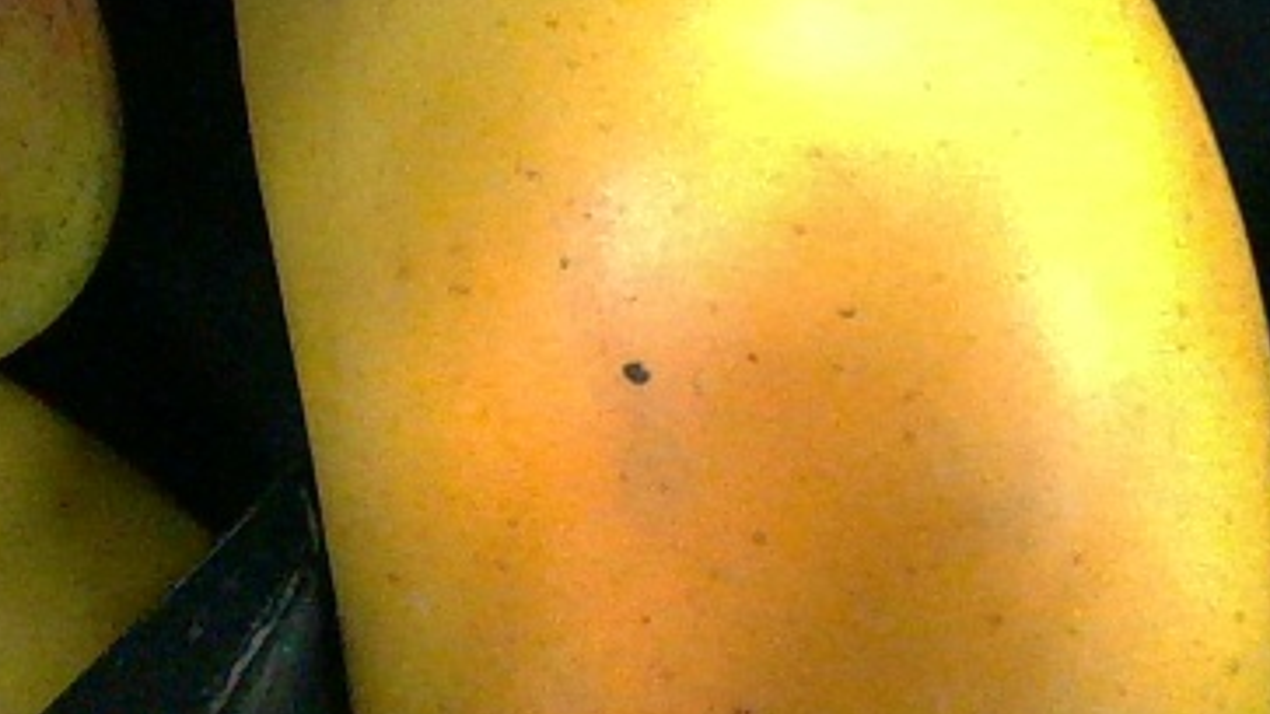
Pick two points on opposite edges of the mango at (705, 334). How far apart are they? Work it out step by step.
Real size ~ 5.5 cm
Edge pixels: (300, 387), (1251, 263)
Size in pixels = sqrt((1251 - 300)**2 + (387 - 263)**2) = 959 px
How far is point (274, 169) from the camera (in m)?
0.081
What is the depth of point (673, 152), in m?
0.070
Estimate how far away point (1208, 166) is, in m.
0.080
